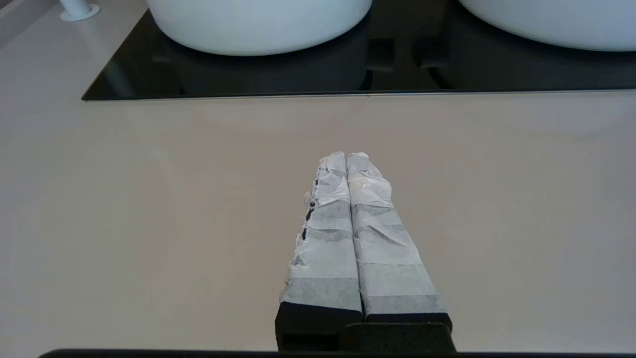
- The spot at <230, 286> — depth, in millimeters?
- Looks like 230 mm.
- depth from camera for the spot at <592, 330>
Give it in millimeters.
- Somewhere near 204 mm.
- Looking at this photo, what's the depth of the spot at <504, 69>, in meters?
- About 0.372 m from the camera.
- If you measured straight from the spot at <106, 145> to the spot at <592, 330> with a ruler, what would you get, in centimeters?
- About 42.7 cm apart.
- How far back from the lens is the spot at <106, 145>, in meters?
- Depth: 0.323 m.
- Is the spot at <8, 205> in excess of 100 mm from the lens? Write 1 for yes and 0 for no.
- 1
